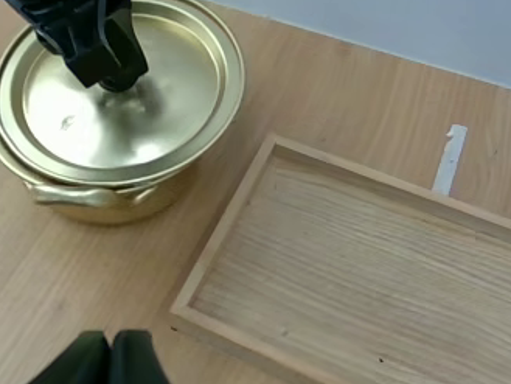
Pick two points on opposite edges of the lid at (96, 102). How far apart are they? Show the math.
True span ≈ 16.9 cm
Opposite edges: (3, 138), (238, 48)
Span in pixels = √((238 − 3)² + (138 − 48)²) = 252 px
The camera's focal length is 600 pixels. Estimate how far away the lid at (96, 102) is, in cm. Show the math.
Depth = focal length × true span / span in pixels = 600 × 16.9 / 252 = 40.2 cm
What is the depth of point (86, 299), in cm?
40.6
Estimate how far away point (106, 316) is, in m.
0.398
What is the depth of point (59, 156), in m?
0.387
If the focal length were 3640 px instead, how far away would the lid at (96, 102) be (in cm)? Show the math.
Depth = focal length × true span / span in pixels = 3640 × 16.9 / 252 = 244.1 cm
